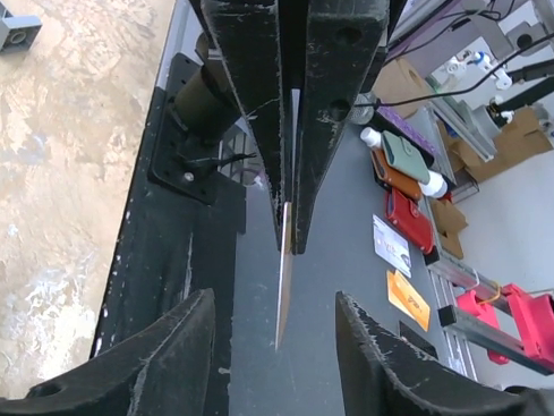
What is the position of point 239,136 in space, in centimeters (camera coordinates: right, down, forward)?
(-4.3, -8.4, 52.8)

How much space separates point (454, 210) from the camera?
2635 mm

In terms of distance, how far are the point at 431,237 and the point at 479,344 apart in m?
0.196

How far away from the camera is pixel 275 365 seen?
1.307 feet

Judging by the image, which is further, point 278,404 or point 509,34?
point 509,34

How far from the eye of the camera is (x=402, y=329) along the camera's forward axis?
583mm

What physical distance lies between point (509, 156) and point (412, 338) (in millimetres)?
2361

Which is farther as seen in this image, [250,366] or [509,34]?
[509,34]

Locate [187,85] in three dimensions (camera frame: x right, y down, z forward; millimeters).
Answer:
(-90, -123, 454)

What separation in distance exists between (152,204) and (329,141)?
0.269 meters

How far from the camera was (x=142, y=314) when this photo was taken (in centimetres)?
33.8

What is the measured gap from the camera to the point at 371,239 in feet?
2.116

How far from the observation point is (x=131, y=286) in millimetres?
345

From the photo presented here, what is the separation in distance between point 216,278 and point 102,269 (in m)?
0.102

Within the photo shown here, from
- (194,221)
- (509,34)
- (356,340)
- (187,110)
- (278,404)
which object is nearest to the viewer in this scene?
(356,340)

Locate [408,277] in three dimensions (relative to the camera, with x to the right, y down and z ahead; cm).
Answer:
(20.4, 10.7, 67.1)

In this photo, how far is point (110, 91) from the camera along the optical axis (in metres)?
0.439

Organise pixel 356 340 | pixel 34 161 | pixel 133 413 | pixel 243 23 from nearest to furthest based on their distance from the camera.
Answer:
1. pixel 133 413
2. pixel 356 340
3. pixel 243 23
4. pixel 34 161

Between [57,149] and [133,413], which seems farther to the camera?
[57,149]

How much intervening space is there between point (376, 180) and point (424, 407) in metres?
0.727

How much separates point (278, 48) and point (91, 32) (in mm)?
399

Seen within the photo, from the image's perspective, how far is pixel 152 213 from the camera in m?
0.394

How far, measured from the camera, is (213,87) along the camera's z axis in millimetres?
426
